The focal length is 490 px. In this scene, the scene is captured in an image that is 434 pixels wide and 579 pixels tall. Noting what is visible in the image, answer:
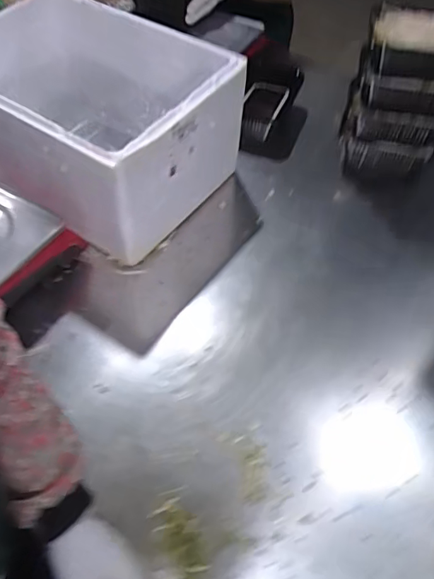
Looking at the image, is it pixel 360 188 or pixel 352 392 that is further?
pixel 360 188

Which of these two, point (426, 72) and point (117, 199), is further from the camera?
point (426, 72)

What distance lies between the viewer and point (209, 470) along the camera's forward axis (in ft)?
2.087

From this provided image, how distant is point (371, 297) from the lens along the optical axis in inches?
32.98

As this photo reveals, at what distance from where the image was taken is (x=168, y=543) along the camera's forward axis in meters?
0.576

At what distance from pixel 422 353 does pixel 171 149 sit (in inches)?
19.28

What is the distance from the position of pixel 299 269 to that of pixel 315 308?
8.3 centimetres

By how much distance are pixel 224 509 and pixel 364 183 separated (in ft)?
2.184

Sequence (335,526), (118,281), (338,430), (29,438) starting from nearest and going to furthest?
(29,438) → (335,526) → (338,430) → (118,281)

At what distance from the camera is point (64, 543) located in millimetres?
447

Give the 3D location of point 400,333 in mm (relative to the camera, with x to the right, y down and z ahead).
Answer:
(290, 72, 798)

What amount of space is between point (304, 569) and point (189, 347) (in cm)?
33.3

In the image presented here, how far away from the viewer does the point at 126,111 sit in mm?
913

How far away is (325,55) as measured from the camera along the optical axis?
4.134 ft

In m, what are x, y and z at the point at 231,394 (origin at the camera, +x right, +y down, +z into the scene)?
(0.020, 0.152, 0.699)

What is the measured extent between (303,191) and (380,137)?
16.6 centimetres

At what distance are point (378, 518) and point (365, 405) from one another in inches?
6.06

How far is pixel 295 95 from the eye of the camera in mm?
1107

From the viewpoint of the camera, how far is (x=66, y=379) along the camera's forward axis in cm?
70.2

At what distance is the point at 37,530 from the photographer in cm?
50.4

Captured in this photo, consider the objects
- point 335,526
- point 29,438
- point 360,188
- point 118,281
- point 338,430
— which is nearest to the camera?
point 29,438

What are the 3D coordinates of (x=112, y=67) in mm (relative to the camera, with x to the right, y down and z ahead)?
(-192, -404, 916)
